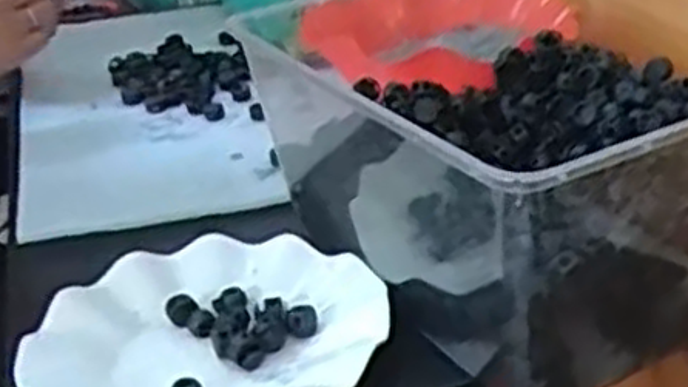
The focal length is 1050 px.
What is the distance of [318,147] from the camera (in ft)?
2.277

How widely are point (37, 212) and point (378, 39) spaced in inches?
14.67

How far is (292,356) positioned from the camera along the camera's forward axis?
0.560 metres

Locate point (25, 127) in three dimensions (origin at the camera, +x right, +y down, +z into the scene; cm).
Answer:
(-26.0, -5.4, 87.5)

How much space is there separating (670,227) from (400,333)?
0.501ft

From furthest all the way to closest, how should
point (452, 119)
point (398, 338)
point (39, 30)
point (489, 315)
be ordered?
point (39, 30), point (452, 119), point (398, 338), point (489, 315)

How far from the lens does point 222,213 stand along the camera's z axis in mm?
733

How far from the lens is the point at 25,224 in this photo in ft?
2.341

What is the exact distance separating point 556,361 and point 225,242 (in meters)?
0.238

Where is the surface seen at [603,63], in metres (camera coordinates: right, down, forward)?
(0.181, -0.090, 0.721)

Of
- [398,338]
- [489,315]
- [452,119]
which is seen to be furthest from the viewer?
[452,119]

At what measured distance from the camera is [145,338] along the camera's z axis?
589mm

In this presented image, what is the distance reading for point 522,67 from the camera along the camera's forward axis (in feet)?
2.381

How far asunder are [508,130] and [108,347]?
29.2 cm

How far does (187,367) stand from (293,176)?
19.0 cm

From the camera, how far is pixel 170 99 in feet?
2.962

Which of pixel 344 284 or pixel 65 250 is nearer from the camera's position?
pixel 344 284

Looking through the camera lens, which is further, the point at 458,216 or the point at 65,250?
the point at 65,250

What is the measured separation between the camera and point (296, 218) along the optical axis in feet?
2.259

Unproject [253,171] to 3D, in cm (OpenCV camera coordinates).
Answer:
(-6.5, -1.6, 76.1)

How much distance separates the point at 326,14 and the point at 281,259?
34.7cm

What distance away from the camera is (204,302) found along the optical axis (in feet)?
2.018
